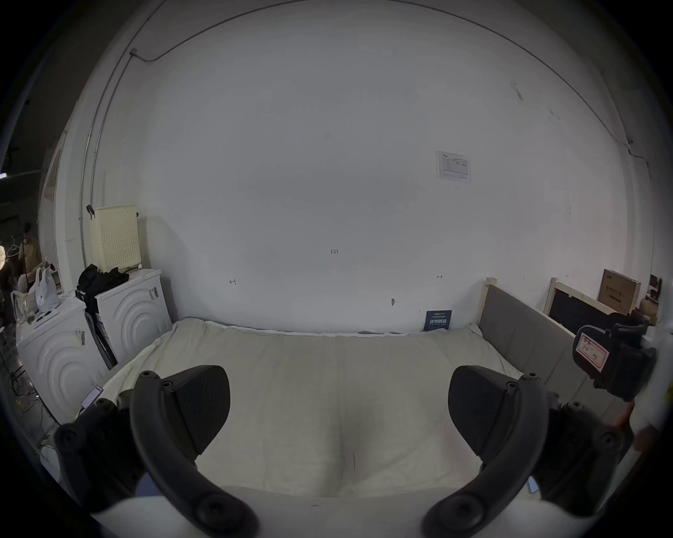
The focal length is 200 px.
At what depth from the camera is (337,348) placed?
0.953 meters

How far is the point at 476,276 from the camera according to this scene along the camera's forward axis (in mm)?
1044

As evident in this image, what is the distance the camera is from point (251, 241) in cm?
107.0

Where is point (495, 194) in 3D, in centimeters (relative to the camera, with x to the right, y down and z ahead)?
(97.9, -46.2, 91.9)

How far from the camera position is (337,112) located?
2.829 ft

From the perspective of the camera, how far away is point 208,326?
1.050 m

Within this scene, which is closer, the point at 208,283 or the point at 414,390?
the point at 414,390

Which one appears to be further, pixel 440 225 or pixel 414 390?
pixel 440 225

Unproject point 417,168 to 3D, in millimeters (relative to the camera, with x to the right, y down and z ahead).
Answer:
(435, -545, 927)

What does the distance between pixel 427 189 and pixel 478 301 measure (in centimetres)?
77.7

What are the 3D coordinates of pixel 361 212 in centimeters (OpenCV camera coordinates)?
(12.8, -29.8, 100.4)

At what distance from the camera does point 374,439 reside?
0.463m

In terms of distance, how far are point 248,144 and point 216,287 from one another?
913 millimetres

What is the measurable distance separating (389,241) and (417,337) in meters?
0.561

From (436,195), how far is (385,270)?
1.679 feet

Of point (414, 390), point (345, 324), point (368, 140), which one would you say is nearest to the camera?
point (414, 390)

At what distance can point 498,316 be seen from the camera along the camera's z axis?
827 mm

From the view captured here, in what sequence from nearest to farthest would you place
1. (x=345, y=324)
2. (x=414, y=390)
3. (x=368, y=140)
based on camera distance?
(x=414, y=390), (x=368, y=140), (x=345, y=324)

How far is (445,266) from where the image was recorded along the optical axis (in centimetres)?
104.5

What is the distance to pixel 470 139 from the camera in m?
0.849

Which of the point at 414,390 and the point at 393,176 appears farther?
the point at 393,176

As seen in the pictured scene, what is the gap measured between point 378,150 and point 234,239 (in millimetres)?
947

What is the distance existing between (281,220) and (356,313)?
2.206 ft
